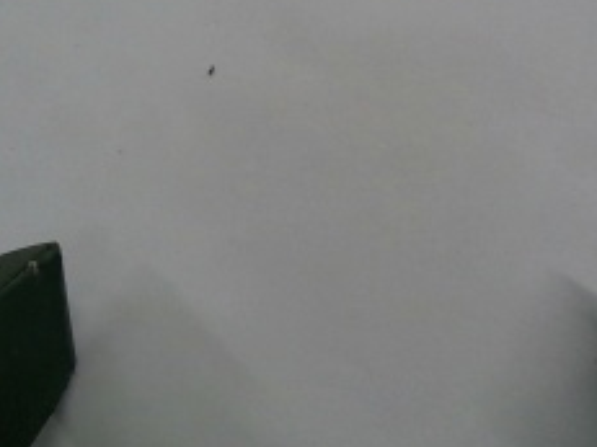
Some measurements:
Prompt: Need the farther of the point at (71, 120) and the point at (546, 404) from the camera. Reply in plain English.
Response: The point at (71, 120) is the farther one.

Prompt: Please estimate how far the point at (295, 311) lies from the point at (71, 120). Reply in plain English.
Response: Around 63 mm.

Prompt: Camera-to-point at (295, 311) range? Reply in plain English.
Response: 99 mm, roughly.

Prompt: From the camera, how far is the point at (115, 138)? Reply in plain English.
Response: It's roughly 116 mm from the lens.

